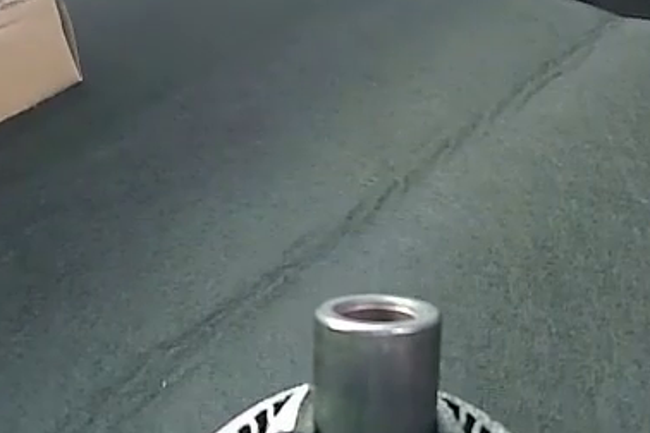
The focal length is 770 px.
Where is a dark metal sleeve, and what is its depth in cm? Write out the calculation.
Position in the image: (377, 342)
Endpoints: (314, 423), (435, 426)
Size in pixels = sqrt((435 - 314)**2 + (426 - 423)**2) = 121 px
Real size ~ 1.9 cm
Distance = focal length * real size / size in pixels = 770 * 1.9 / 121 = 12.1 cm
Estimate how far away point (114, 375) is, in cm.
27.8
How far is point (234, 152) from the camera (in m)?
0.370
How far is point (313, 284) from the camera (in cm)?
30.8
